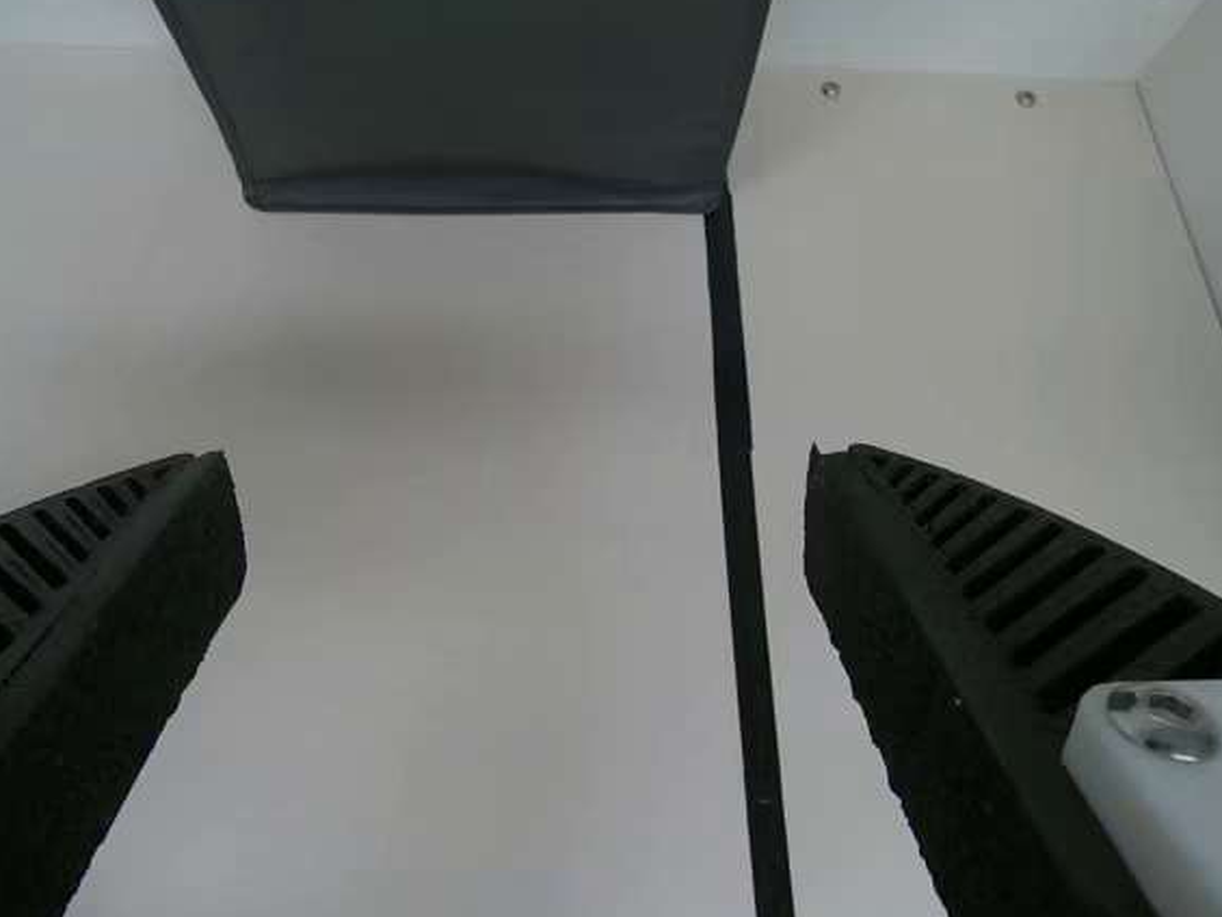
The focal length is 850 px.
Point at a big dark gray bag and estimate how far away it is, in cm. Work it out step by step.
Position in the image: (392, 52)
Opposite edges: (187, 56), (753, 56)
Size in the image = 753 - 187 = 566 px
Physical size ≈ 28.4 cm
Depth = focal length × physical size / size in the image = 850 × 28.4 / 566 = 42.7 cm
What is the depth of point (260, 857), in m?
0.377
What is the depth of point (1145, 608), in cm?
7.7
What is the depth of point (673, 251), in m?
0.526
